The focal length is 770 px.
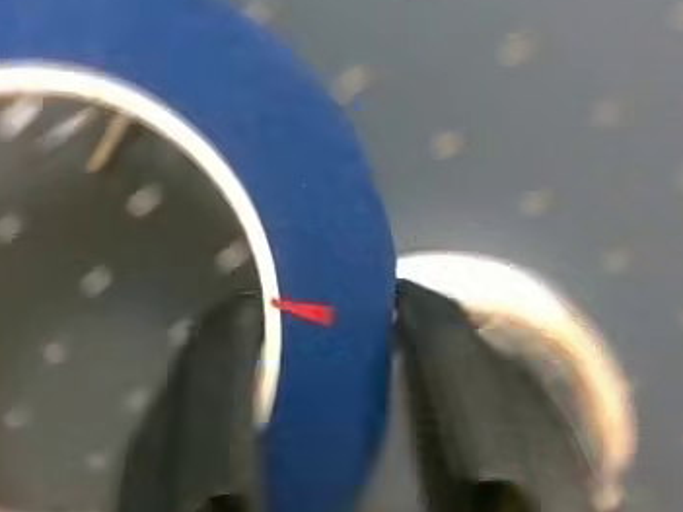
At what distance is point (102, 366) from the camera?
23.2cm

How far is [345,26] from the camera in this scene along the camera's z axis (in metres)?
0.194

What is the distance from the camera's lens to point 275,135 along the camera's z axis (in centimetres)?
11.5

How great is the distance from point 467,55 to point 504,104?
0.016 metres

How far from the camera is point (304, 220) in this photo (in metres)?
0.117

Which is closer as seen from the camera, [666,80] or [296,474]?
[296,474]

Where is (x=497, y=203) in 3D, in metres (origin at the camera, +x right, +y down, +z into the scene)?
(0.042, -0.014, 0.213)

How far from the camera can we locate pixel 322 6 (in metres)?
0.192

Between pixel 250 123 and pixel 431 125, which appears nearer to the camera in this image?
pixel 250 123

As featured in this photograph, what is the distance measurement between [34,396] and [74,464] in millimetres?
27

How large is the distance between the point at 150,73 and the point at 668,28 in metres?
0.140

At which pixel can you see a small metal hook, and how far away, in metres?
(109,143), 0.205 metres

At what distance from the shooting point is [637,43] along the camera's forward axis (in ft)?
0.646

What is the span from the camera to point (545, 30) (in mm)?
196

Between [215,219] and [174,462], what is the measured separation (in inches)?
5.12

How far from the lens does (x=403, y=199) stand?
0.212 m

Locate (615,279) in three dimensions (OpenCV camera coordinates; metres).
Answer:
(0.077, 0.007, 0.223)
